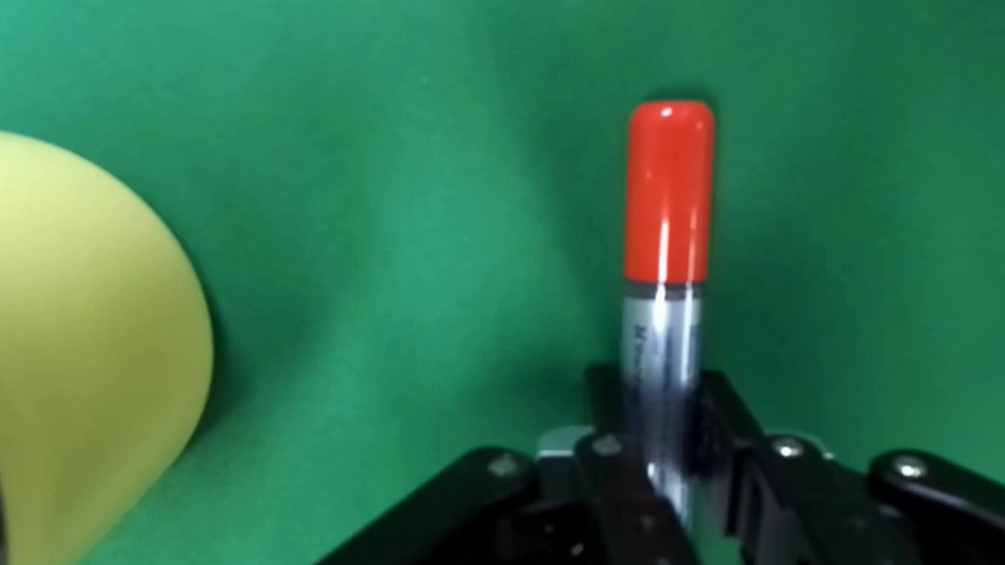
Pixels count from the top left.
Operator: How far away does the silver-grey barrel seen at (661, 346) sit from the point where this was shot?
A: 15.5 centimeters
B: 101.3 centimeters
C: 28.9 centimeters
D: 54.1 centimeters
Robot: A
Operator: open gripper how much for the red cap seen at (670, 192)?
Robot: 1.8 centimeters.
Operator: How long is the red cap seen at (670, 192) physically?
A: 1.6 centimeters
B: 2.4 centimeters
C: 5.6 centimeters
D: 3.7 centimeters
Robot: D
